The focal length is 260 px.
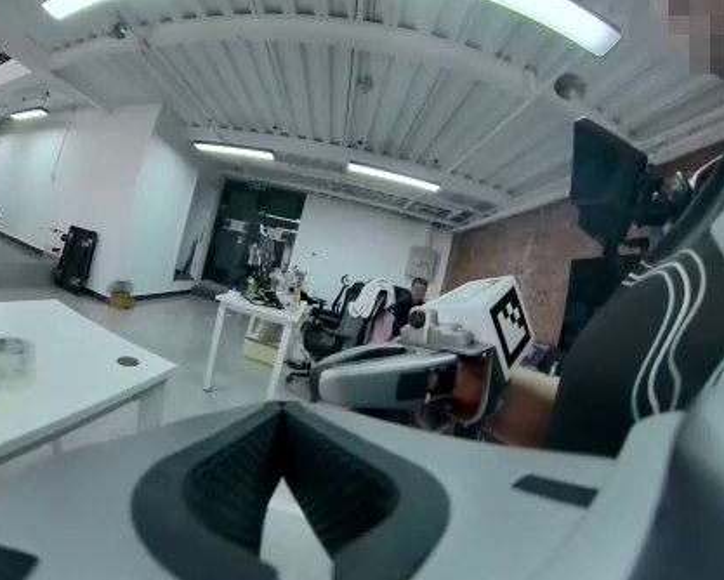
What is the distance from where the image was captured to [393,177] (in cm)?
296.9

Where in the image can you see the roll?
[11,349]

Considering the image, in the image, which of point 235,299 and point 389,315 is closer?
point 235,299

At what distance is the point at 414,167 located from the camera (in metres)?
3.279

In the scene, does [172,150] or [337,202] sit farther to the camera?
[337,202]

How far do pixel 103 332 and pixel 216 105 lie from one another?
3.146 m

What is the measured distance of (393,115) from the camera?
235.2 centimetres

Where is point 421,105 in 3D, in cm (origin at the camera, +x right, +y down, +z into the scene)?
(61.1, -162.6, 210.6)

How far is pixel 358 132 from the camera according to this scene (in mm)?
2775

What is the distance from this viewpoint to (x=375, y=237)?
4.234 meters

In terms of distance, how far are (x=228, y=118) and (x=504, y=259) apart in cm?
395.9

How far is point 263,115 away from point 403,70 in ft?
5.863

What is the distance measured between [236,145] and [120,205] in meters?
1.641

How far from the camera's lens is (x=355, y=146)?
10.281ft

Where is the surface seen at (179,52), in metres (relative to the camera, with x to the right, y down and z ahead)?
(-1.475, -2.167, 1.432)

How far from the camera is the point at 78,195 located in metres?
1.977

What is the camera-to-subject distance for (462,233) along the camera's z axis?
443.3 cm

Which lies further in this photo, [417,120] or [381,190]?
[381,190]
